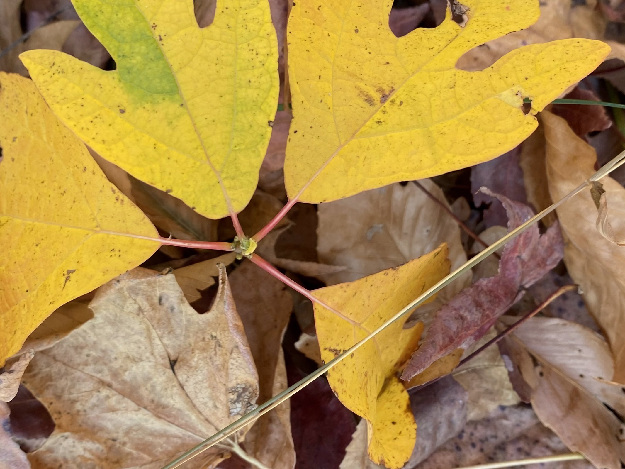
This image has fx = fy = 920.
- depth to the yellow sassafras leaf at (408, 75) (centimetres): 26.4
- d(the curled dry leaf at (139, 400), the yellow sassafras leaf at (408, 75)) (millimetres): 131
